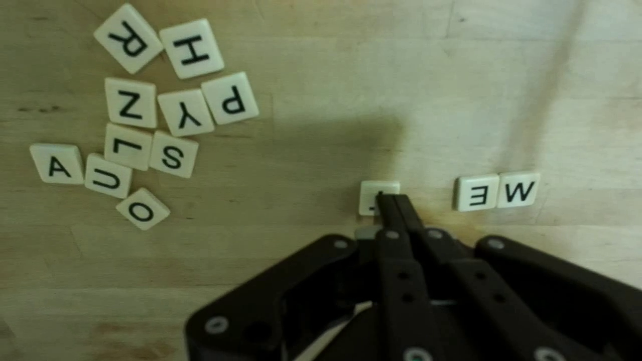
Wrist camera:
Along the camera's viewing axis, the cream letter tile at pixel (368, 194) is eighteen centimetres out.
Straight-line distance, the cream letter tile at pixel (368, 194) to the spot at (242, 207): six centimetres.
Taking depth into account, the spot at (47, 166) and the spot at (220, 126) are eight centimetres apart.
Checking the spot at (521, 166) against the spot at (628, 48), the farther from the camera turns out to be the spot at (521, 166).
